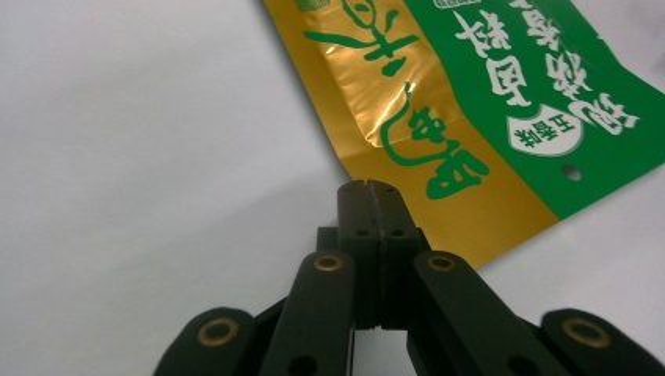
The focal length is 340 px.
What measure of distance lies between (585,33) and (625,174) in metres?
0.085

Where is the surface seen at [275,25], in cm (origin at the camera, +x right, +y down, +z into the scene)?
(-2.5, -7.0, 14.6)

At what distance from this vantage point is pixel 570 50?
6.97 inches

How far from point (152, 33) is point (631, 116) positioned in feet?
0.728

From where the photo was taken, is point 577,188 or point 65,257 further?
point 577,188

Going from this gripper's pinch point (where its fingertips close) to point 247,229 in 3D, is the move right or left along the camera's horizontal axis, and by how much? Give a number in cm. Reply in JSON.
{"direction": "left", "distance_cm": 3.8}

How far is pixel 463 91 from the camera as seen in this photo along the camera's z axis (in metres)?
0.146

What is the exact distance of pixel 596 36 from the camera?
0.187m

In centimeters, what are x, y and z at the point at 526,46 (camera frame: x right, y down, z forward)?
(9.7, -7.2, 17.0)

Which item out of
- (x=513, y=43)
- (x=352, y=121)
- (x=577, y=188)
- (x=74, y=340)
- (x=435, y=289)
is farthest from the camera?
(x=513, y=43)

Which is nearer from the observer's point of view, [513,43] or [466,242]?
[466,242]

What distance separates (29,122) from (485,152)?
0.526 feet

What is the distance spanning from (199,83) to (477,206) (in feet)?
0.367

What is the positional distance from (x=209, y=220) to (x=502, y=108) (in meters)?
0.129

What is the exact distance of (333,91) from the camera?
0.127m

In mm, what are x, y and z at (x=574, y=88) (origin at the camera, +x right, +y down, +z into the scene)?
(120, -49, 167)

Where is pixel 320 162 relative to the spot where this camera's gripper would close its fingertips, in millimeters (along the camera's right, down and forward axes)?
(-14, -17, 14)

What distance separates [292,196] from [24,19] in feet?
0.378

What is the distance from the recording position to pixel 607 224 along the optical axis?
0.484 feet

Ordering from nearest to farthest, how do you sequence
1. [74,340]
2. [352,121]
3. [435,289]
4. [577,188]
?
[435,289]
[74,340]
[352,121]
[577,188]

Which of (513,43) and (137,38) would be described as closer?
(137,38)

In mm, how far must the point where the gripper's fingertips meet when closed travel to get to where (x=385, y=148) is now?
24

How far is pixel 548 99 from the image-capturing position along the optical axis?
16.0 centimetres

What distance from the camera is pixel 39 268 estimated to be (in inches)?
3.77

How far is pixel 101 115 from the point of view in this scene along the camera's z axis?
0.379 feet

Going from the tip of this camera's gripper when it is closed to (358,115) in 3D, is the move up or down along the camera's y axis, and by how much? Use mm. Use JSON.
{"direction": "up", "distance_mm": 34}

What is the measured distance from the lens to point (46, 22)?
12.3 centimetres
